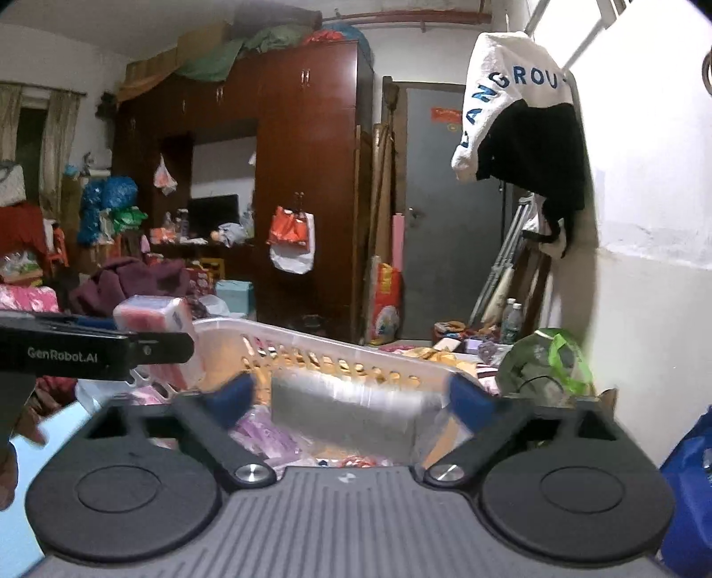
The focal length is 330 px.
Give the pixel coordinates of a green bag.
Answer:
(547, 364)

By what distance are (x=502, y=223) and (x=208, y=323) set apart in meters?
2.442

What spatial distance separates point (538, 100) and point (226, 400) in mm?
1260

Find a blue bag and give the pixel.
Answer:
[690,489]

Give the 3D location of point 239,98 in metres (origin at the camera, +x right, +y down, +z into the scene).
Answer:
(-0.908, -1.595, 2.215)

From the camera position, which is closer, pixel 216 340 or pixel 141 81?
pixel 216 340

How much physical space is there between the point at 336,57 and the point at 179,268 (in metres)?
1.971

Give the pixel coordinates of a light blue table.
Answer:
(50, 439)

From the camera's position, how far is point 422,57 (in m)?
2.290

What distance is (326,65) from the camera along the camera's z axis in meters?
2.003

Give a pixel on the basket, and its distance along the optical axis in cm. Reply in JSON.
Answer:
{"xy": [312, 341], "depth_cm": 30.1}

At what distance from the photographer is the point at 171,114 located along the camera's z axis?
239.0cm

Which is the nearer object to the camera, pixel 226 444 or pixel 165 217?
pixel 226 444

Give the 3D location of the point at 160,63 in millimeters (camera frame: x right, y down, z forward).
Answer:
(-1919, -2343, 2286)

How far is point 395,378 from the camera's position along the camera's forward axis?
269mm

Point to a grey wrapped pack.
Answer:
(350, 413)

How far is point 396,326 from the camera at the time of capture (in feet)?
8.317

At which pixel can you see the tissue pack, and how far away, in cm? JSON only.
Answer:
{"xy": [156, 315], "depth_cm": 17.9}

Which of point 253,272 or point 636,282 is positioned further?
point 253,272

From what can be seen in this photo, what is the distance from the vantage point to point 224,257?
2.556 metres

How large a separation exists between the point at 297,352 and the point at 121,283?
856mm

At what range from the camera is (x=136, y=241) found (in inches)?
100.99

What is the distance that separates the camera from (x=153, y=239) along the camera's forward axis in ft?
8.603
